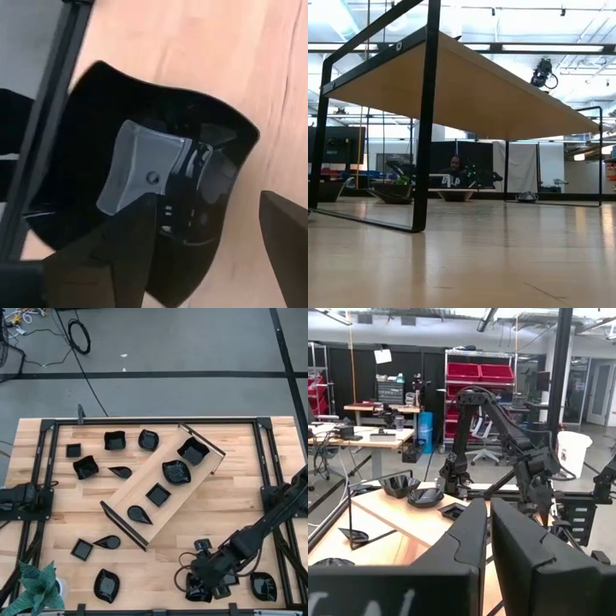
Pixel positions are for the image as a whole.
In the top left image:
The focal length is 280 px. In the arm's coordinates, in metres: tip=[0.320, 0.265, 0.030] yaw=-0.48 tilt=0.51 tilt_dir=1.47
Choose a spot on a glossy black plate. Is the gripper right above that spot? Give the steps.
Glossy black plate: at (160, 171)
Where the gripper would land: (216, 200)
Offset right in the image ≈ -0.030 m
Offset up in the image ≈ 0.015 m
Image right, in the arm's axes = (cos(yaw), sin(yaw)) = (cos(-0.48), sin(-0.48)) = (0.887, -0.462)
Image up, in the arm's axes = (-sin(yaw), cos(yaw)) = (0.462, 0.887)
Move = offset right × image right + offset up × image up = -0.030 × (0.887, -0.462) + 0.015 × (0.462, 0.887) = (-0.020, 0.027) m
Goal = tip + move = (0.320, 0.265) + (-0.020, 0.027) = (0.300, 0.292) m
Distance to move = √((-0.020)² + 0.027²) = 0.034 m
Lined up (within 0.02 m)? 0.034 ≥ 0.02, so no
